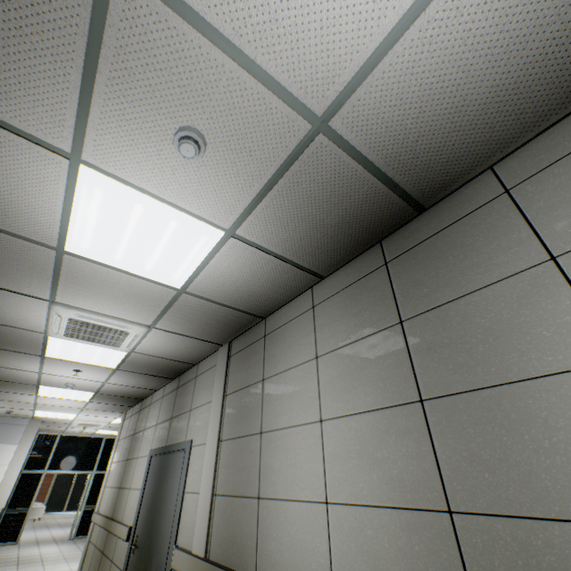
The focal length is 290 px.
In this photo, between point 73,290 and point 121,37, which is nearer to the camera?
point 121,37

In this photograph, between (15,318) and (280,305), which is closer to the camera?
(280,305)

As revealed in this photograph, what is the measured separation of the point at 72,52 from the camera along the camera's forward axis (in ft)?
4.08

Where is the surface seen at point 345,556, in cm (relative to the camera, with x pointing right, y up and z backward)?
(35, -155, -164)

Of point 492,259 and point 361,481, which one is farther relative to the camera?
point 361,481

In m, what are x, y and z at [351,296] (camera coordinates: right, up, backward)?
(0.53, -0.09, -2.32)

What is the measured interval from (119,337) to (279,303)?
2.16 meters

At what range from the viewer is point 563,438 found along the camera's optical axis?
3.65 feet

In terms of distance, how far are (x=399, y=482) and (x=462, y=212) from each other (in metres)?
1.61

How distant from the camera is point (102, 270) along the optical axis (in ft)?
8.34

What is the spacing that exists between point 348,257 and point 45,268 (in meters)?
2.64

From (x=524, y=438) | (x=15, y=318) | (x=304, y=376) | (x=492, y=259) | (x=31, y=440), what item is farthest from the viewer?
(x=31, y=440)

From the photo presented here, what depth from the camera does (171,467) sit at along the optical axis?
4.01 metres

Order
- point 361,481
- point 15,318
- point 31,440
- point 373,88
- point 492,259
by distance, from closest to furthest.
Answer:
point 373,88 → point 492,259 → point 361,481 → point 15,318 → point 31,440

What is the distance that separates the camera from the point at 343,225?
2.10 m

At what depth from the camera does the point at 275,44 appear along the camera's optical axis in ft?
4.01

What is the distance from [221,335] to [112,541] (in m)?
4.64

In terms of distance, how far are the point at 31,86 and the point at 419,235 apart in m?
2.30

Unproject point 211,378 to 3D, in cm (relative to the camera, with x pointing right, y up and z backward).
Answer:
(-103, -130, -398)

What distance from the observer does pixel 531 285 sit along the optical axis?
4.47ft

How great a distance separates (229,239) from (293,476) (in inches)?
73.7

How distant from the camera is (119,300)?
2961mm

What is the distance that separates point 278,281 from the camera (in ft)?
8.83
